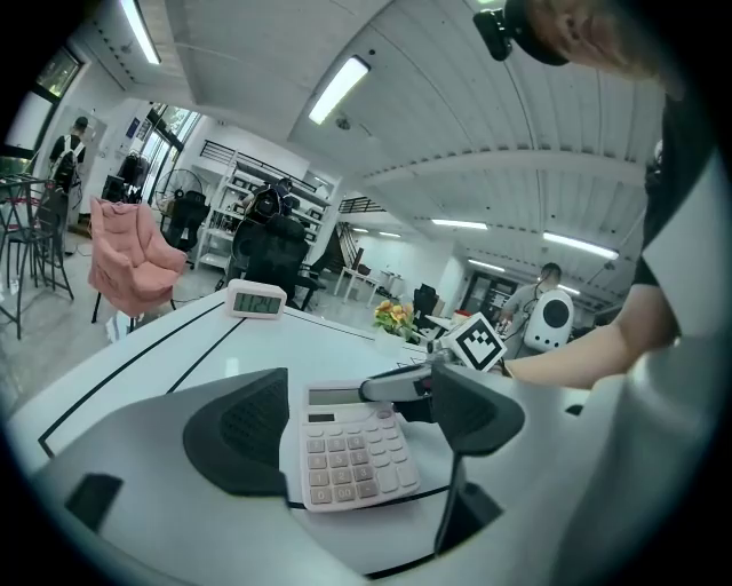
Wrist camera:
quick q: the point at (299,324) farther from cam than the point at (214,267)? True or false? false
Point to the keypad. (350,449)
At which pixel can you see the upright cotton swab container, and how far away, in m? I can't see the upright cotton swab container here.
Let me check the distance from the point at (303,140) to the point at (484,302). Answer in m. Roughly 6.19 m.
